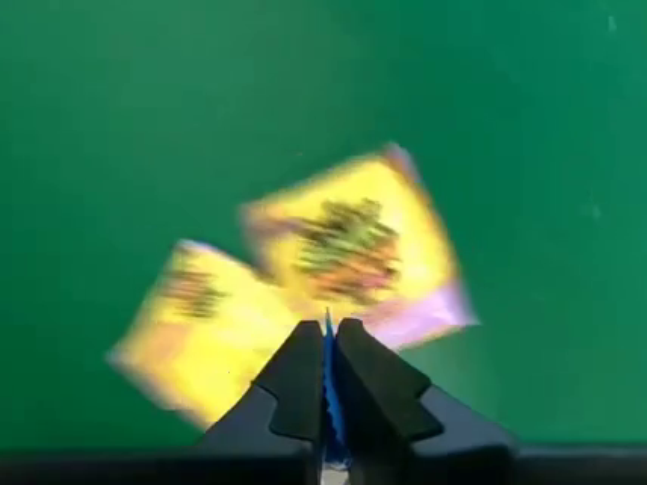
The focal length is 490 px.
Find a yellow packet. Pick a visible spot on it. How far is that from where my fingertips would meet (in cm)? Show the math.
Where the fingertips would meet: at (333, 341), depth ≈ 10.9 cm
Yellow packet: at (346, 233), depth ≈ 19.2 cm
Ahead = object depth - fingertip depth = 19.2 - 10.9 = 8.3 cm
Right of the fingertips ≈ 1.3 cm
Down from the fingertips ≈ -2.8 cm
Straight-line distance = √(ahead² + right² + down²) = √(8.3² + 1.3² + (-2.8)²) = 8.9 cm
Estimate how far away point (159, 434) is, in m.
0.233
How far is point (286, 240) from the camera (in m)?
0.197
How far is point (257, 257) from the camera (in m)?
0.203
